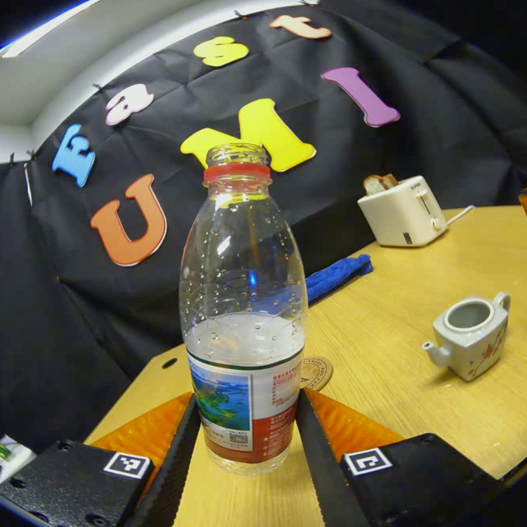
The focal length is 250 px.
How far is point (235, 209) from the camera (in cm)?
10.5
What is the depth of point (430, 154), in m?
0.56
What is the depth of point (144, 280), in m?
0.75
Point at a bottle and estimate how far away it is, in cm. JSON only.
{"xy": [241, 315], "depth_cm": 10.5}
